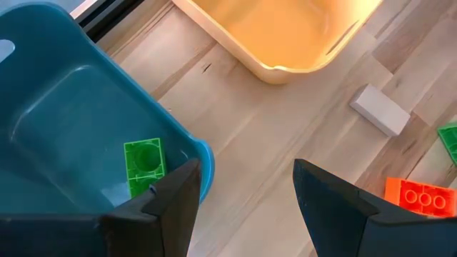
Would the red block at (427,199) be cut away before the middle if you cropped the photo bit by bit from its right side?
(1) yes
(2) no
1
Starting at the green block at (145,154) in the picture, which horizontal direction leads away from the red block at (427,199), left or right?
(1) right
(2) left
2
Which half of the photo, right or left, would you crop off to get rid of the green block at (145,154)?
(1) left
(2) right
1
